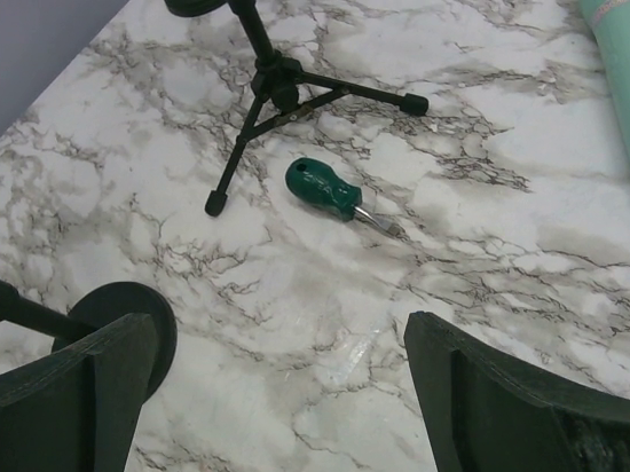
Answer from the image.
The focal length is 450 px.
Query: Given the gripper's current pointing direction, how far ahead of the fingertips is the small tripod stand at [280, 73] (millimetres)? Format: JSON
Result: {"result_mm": 253}
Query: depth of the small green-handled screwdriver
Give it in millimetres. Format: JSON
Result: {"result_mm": 335}
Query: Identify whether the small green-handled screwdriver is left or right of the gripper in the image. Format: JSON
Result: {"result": "right"}
